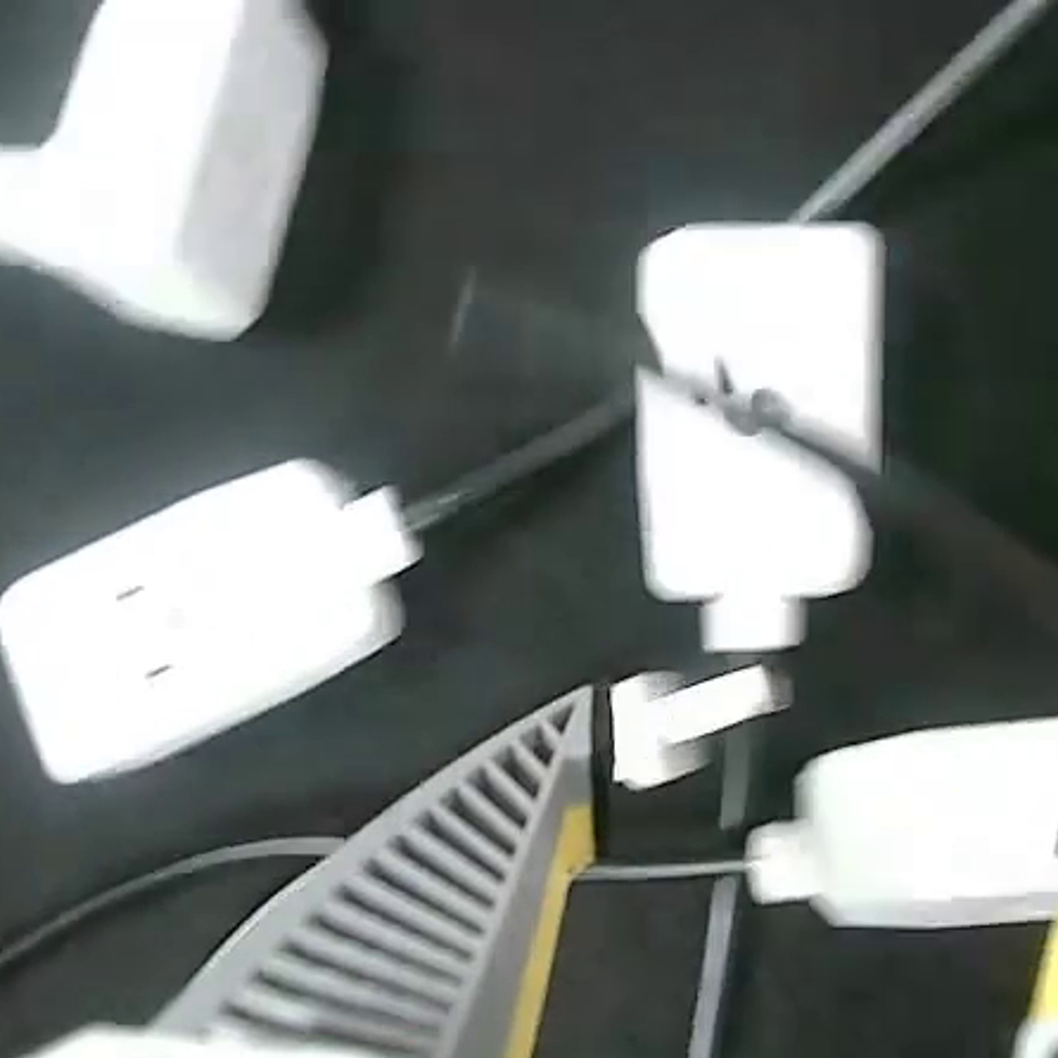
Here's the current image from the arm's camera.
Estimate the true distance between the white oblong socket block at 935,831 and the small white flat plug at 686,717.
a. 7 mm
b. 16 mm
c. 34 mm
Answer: c
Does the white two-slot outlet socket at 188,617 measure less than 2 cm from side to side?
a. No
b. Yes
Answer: a
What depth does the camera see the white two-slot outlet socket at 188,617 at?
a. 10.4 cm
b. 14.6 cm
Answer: b
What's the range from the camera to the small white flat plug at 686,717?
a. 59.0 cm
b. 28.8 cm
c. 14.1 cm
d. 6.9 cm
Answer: c
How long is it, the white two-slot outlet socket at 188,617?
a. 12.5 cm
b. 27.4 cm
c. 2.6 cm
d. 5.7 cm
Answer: d
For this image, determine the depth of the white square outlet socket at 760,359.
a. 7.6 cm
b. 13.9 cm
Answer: b
